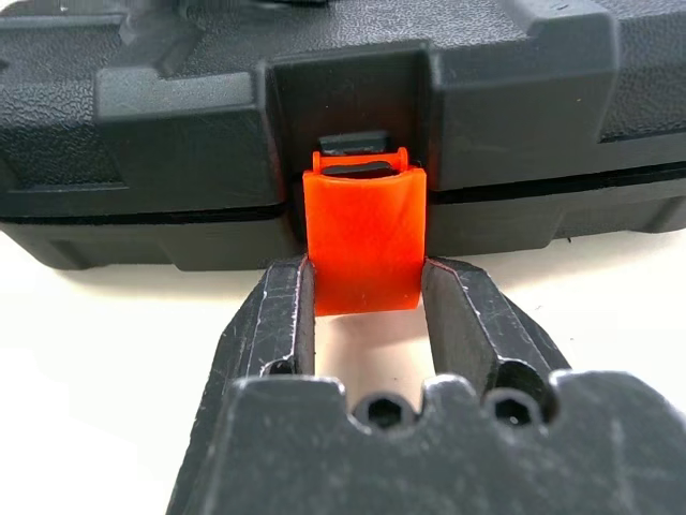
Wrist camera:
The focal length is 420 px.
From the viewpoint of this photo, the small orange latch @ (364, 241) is 0.098m away.
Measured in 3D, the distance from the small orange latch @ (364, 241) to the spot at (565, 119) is 0.051m.
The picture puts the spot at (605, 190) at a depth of 0.107m.
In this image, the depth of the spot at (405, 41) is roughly 0.091m.
